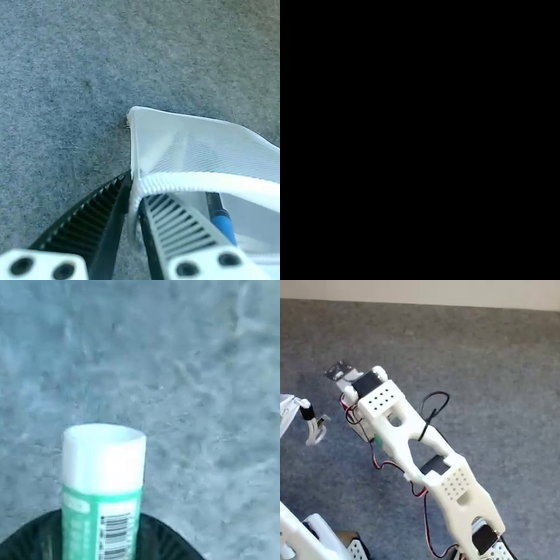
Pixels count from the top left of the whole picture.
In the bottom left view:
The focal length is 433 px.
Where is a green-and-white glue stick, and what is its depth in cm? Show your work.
Location: (101, 490)
Edge pixels: (63, 547), (133, 549)
Size in the image = sqrt((133 - 63)**2 + (549 - 547)**2) = 70 px
Physical size ~ 1.9 cm
Depth = focal length * physical size / size in the image = 433 * 1.9 / 70 = 11.8 cm
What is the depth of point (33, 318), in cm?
14.7
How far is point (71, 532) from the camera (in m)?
0.118
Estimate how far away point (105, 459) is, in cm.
11.0
